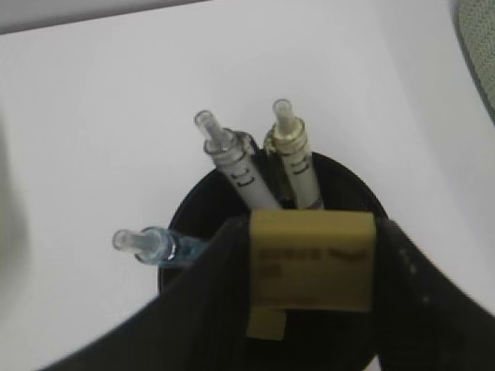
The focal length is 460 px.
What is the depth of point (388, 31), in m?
0.312
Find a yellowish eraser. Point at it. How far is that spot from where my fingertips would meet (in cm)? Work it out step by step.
Where the fingertips would meet: at (310, 265), depth ~ 12.0 cm
Yellowish eraser: at (311, 270), depth ~ 10.7 cm
Forward = object depth - fingertip depth = 10.7 - 12.0 = -1.3 cm
Right of the fingertips ~ 0.0 cm
Down from the fingertips ~ -0.3 cm
Straight-line distance = sqrt(forward**2 + right**2 + down**2) = sqrt((-1.3)**2 + 0.0**2 + (-0.3)**2) = 1.3 cm
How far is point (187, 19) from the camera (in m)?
0.291
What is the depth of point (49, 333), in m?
0.229
